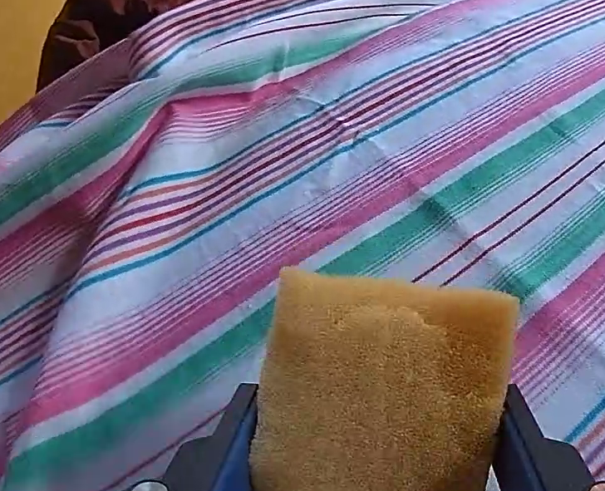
- Say the depth of point (350, 478).
[A] 2 in
[B] 4 in
[C] 8 in
[D] 1 in
- B
- What's the camera's distance to point (135, 332)?
[A] 7 in
[B] 16 in
[C] 3 in
- A
- How far does point (222, 205) lie from the point of view of this shot?
[A] 5 in
[B] 9 in
- B
- Is distance camera to point (563, 71) smaller than 20 in?
[A] No
[B] Yes
- B
- Need depth of point (138, 154) from the camera.
[A] 9 in
[B] 17 in
[C] 35 in
[D] 70 in
- A
- Estimate the camera's range to point (406, 150).
[A] 9 in
[B] 16 in
- A
- If I'm looking through this camera, how far away is point (524, 9)?
[A] 11 in
[B] 6 in
[C] 20 in
- A
- Length of the straight line joining point (524, 9) and point (138, 154)?
[A] 10 in
[B] 6 in
- A
